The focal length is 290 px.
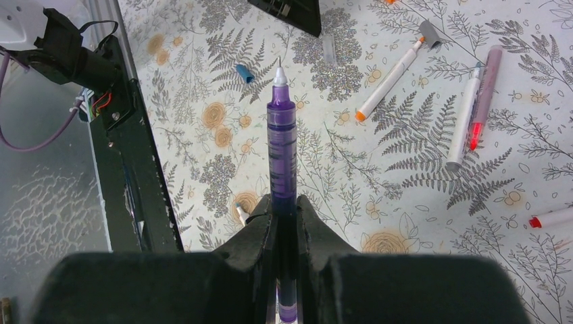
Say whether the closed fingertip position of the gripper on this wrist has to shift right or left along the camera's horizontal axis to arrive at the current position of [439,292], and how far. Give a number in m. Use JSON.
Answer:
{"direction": "right", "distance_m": 0.017}

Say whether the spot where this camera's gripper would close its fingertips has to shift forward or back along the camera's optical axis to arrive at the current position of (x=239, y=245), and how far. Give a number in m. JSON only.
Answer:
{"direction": "back", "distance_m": 0.066}

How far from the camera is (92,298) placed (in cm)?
3.1

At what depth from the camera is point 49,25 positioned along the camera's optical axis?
0.412 meters

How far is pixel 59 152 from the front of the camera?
1.853 ft

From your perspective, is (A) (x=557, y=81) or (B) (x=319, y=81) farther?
(B) (x=319, y=81)

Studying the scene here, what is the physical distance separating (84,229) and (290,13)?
18.40 inches

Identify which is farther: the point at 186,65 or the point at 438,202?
the point at 186,65

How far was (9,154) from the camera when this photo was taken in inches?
25.44

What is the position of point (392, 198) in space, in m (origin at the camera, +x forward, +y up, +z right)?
(0.297, -0.034, 0.105)

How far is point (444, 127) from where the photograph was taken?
0.291 metres

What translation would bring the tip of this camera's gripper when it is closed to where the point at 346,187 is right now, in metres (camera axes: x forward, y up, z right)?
(0.170, -0.006, 0.063)

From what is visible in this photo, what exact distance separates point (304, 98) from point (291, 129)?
0.907ft

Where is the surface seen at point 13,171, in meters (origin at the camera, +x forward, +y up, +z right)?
(0.624, -0.013, -0.596)

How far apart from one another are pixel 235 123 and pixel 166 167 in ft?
0.428

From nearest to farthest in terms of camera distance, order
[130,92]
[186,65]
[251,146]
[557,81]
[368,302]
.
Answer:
1. [368,302]
2. [557,81]
3. [251,146]
4. [186,65]
5. [130,92]

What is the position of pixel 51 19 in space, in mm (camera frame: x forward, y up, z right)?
(412, 209, -340)

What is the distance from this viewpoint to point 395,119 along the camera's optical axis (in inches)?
12.30

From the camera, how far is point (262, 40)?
0.414 meters

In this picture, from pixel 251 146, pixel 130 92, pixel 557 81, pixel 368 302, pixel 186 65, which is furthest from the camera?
pixel 130 92

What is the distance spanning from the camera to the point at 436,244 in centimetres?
27.2

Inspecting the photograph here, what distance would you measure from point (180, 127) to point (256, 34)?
178 millimetres

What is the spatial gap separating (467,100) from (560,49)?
0.090m

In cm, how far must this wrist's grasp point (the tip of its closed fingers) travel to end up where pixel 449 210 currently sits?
19.7

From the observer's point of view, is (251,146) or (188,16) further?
(188,16)

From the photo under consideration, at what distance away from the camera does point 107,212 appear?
0.465m

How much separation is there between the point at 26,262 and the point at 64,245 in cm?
11.0
